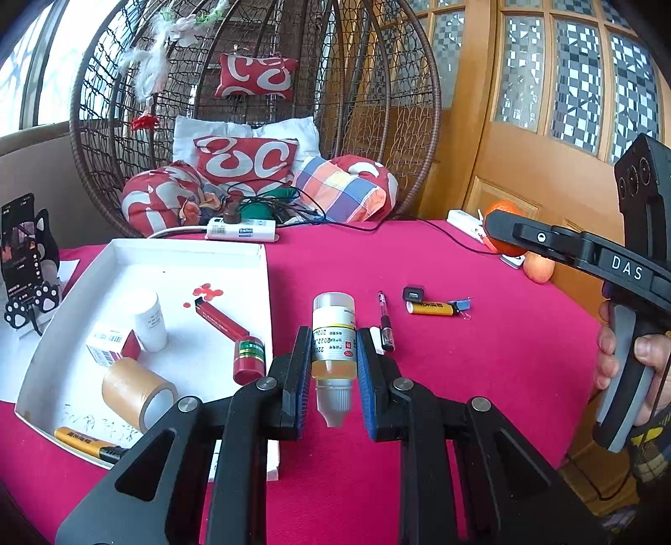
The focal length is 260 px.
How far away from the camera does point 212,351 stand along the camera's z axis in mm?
231

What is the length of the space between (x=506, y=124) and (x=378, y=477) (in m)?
0.851

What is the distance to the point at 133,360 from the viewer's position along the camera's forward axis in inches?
6.14

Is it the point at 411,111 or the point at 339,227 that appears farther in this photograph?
the point at 411,111

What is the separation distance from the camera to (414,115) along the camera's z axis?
677 millimetres

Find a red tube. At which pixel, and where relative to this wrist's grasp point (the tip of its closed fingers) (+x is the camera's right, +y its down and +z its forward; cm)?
(224, 321), offset (-11.1, 1.4, 11.9)

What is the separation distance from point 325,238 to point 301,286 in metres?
0.169

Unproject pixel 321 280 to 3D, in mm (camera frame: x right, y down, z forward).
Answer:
(-16, 8, 376)

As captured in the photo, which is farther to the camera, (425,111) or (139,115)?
(425,111)

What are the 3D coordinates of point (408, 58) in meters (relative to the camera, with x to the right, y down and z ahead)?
(0.249, -0.703, 0.594)

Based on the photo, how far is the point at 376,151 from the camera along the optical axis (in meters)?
0.809

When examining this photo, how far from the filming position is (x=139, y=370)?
0.146m

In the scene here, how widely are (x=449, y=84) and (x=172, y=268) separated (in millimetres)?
936

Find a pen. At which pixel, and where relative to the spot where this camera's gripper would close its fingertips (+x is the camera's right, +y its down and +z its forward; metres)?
(385, 321), offset (0.059, 0.017, 0.145)

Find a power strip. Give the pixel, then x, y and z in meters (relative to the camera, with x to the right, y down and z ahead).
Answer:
(241, 229), at (-0.154, -0.076, 0.418)

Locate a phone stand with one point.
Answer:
(47, 241)

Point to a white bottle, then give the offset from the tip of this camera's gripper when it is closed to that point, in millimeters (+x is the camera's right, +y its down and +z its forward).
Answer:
(150, 315), offset (-159, 1, 54)

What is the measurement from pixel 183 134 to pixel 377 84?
733 mm

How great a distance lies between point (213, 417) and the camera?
66 millimetres

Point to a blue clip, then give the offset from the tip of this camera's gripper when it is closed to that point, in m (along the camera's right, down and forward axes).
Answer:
(461,304), offset (0.196, 0.011, 0.223)

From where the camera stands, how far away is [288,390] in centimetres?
7.6

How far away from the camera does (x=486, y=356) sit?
282 mm

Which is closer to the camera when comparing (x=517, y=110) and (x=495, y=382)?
(x=495, y=382)
